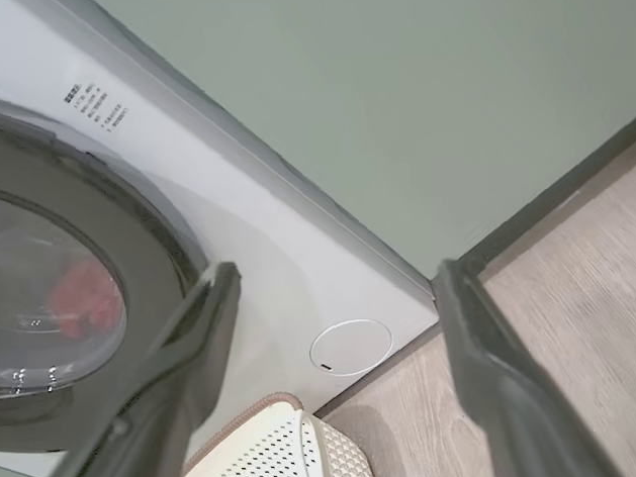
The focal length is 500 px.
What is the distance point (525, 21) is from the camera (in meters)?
0.493

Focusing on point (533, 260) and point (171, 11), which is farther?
point (533, 260)

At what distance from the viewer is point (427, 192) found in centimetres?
59.2

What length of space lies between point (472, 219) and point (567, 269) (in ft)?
0.481

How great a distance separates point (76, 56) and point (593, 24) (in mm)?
511

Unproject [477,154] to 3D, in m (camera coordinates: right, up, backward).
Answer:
(0.188, 0.098, -0.571)

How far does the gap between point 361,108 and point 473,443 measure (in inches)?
16.72

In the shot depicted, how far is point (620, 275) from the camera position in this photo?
580 millimetres

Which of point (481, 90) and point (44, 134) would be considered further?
point (481, 90)

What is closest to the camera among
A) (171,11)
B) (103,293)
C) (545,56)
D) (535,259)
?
(171,11)

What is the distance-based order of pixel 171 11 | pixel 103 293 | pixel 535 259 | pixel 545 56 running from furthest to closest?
pixel 535 259
pixel 103 293
pixel 545 56
pixel 171 11

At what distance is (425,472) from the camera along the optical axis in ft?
2.053

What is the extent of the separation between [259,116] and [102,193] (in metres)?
0.170

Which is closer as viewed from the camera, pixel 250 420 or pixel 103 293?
pixel 103 293

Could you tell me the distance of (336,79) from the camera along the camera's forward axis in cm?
50.0

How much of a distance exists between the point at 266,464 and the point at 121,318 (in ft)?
1.025

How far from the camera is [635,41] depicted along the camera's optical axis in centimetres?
52.1

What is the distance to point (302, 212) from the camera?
57.1 cm

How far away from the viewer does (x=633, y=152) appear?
66.0 centimetres

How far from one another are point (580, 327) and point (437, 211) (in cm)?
22.1

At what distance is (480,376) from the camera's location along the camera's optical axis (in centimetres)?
8.2

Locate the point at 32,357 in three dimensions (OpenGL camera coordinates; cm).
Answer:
(-39.0, -16.4, -68.6)

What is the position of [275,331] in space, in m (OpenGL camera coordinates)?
(-0.056, -0.127, -0.668)
